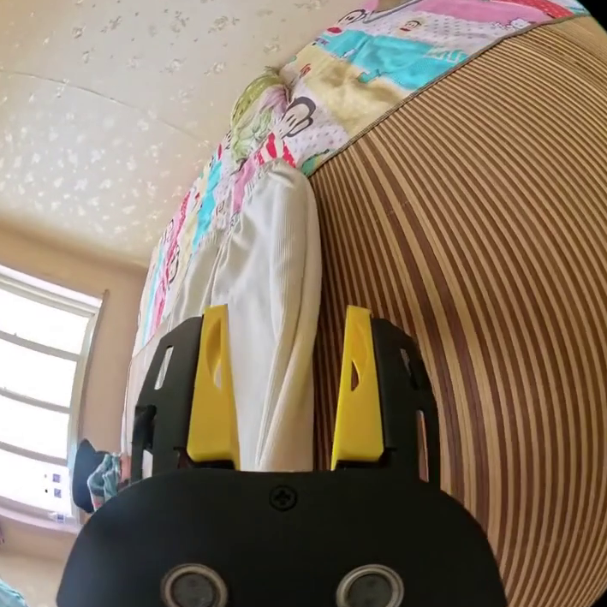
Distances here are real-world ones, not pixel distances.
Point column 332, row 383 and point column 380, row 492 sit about 0.13 m from each other.
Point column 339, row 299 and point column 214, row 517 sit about 0.17 m from each other.
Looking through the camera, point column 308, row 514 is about 0.04 m away.
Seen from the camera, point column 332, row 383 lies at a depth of 0.17 m.
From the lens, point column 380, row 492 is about 0.04 m away.
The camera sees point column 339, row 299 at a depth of 0.20 m.
